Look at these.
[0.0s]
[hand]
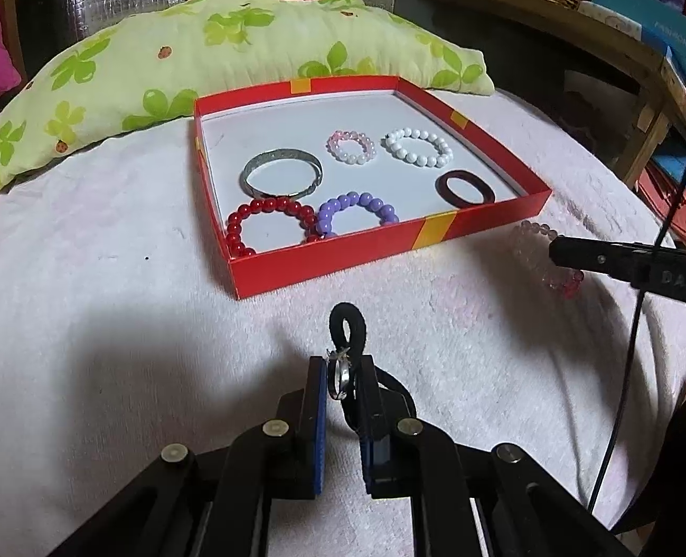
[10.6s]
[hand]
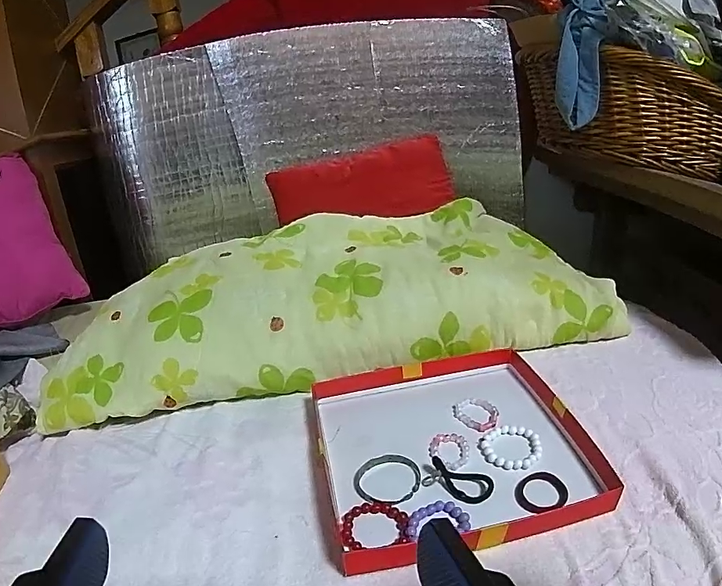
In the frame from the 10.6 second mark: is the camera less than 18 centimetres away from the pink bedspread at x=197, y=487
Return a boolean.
false
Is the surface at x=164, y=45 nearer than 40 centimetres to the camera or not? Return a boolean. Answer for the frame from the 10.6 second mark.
false
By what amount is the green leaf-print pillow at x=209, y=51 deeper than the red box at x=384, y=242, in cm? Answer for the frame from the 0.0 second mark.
11.2 centimetres
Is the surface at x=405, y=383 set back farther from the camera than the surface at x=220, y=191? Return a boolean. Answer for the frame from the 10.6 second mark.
false
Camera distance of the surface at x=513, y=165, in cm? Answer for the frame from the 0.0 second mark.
26.4 centimetres
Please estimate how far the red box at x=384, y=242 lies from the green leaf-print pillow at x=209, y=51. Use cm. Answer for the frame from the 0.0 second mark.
33.4 centimetres
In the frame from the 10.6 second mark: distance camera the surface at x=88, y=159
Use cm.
103.1 centimetres
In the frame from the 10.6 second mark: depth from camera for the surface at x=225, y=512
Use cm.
40.9 centimetres
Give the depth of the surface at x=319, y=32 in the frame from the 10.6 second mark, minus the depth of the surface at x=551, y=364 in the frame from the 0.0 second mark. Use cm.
83.3 centimetres
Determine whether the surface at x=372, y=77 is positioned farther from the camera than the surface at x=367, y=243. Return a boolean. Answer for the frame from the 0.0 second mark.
true
